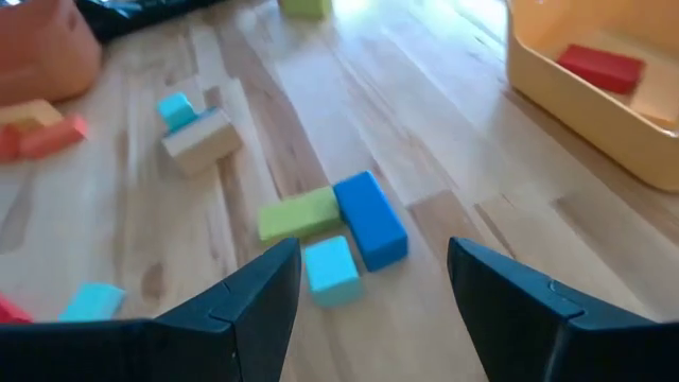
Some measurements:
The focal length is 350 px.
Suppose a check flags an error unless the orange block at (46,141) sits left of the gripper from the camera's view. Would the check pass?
yes
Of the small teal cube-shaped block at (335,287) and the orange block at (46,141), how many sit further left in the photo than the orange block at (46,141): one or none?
none
